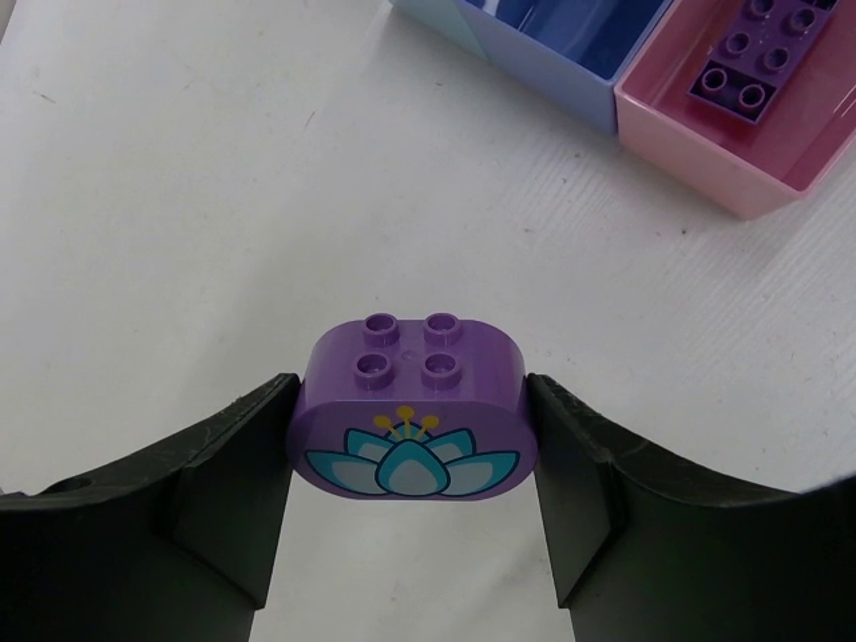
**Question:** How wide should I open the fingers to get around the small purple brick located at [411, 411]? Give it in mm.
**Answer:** Close to 55mm.

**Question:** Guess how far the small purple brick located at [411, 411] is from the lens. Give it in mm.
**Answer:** Its depth is about 120mm.

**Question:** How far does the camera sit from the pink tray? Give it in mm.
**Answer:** The camera is 172mm from the pink tray.

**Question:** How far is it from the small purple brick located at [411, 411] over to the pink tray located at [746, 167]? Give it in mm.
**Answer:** approx 141mm

